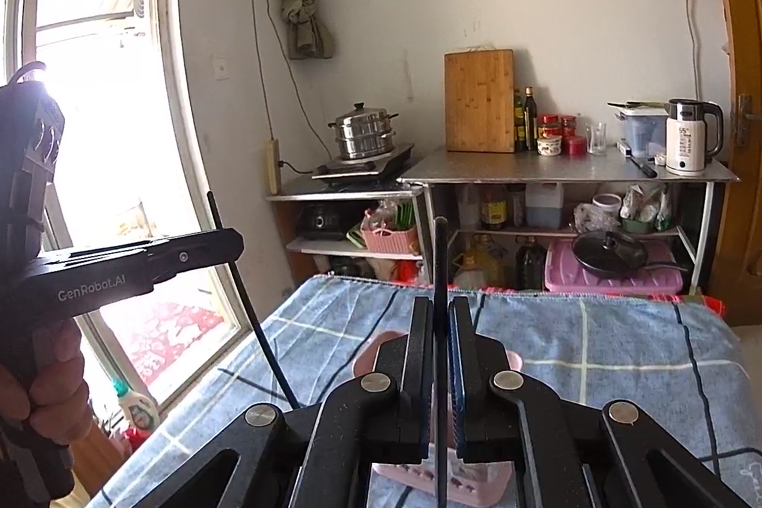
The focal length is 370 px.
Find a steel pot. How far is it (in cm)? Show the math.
Position in the image: (363, 131)
Opposite edges: (335, 137), (390, 123)
Size in the image = √((390 − 335)² + (137 − 123)²) = 57 px
Physical size ≈ 23.6 cm
Distance from the camera = focal length × physical size / size in the image = 370 × 23.6 / 57 = 153.2 cm
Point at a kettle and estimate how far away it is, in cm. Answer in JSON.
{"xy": [687, 153], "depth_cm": 96.3}
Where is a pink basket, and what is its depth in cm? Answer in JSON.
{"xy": [393, 242], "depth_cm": 140.9}
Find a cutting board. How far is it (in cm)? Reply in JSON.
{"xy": [480, 117], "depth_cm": 153.4}
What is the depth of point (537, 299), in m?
0.589
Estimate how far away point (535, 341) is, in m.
0.500
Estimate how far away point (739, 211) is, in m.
1.036
